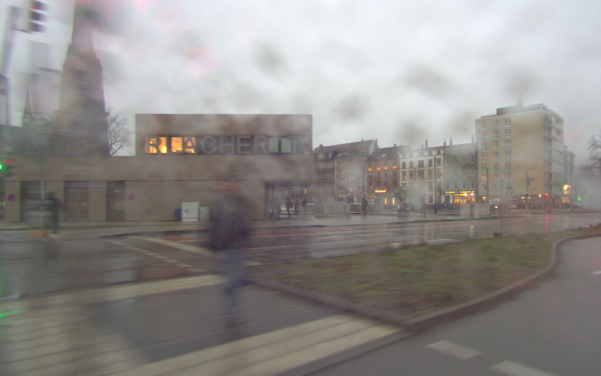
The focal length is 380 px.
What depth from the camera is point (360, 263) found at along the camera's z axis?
26.4 feet

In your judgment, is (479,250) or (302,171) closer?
(479,250)

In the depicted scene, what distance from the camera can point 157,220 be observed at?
28191 millimetres

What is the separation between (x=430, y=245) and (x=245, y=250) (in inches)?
305

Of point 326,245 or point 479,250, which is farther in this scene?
point 479,250

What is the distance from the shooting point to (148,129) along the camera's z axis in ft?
92.7

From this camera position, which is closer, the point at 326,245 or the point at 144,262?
the point at 326,245

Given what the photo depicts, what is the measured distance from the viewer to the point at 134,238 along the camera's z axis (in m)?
28.0

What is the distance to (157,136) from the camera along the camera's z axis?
92.9 ft

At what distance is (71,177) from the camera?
92.4 ft

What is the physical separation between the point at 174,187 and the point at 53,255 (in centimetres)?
1437

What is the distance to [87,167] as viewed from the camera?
28.2 metres

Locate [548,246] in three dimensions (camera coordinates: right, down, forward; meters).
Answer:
(7.31, 1.64, 10.97)

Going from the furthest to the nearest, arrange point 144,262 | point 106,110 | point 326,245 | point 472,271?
point 144,262, point 326,245, point 472,271, point 106,110

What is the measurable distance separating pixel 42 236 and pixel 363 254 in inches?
256

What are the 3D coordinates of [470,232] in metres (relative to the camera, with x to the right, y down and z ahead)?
(5.73, 1.45, 12.68)

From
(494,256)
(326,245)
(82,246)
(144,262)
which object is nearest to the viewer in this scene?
(82,246)

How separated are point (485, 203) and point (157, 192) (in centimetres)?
2858

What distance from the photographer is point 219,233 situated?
4.59 metres

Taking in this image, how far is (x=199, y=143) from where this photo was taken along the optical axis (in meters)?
28.4

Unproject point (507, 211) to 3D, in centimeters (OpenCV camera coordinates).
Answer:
(2115, 230, 3818)

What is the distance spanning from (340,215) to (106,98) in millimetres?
34429

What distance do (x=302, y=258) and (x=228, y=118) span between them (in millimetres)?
21156
